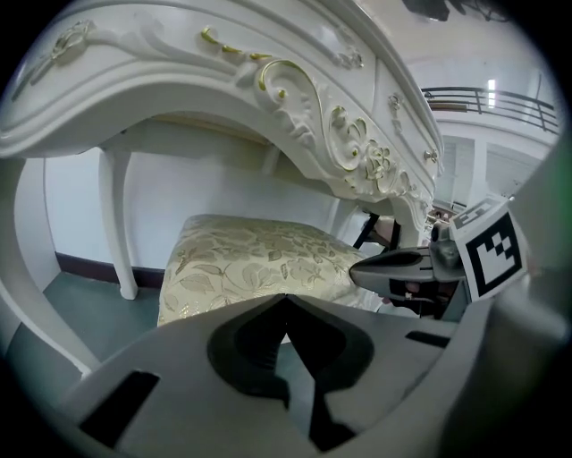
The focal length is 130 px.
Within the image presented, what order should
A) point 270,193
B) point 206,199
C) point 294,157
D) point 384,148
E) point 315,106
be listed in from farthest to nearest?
point 270,193 > point 206,199 > point 384,148 > point 294,157 > point 315,106

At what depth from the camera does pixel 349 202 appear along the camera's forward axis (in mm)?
635

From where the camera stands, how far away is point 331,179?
0.116 metres

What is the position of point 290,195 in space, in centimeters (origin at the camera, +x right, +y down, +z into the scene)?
(2.4, -15.2, 58.3)

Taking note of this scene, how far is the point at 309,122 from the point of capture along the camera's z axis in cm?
7.9

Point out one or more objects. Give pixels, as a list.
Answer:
- slim curved table leg (115, 224)

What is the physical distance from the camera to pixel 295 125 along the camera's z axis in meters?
0.076

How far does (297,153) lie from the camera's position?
9.7 centimetres

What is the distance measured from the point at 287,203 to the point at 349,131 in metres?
0.500

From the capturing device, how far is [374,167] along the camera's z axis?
121 mm

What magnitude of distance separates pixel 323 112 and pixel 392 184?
14.7cm

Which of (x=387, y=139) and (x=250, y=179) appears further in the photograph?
(x=250, y=179)

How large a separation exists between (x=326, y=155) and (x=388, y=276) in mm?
139

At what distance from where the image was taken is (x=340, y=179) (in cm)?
11.6

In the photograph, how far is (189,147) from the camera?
34.2 cm

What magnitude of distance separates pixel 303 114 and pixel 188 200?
0.489 meters

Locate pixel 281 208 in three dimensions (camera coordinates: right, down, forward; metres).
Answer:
(-0.011, -0.093, 0.592)

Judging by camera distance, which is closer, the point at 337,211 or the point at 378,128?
the point at 378,128
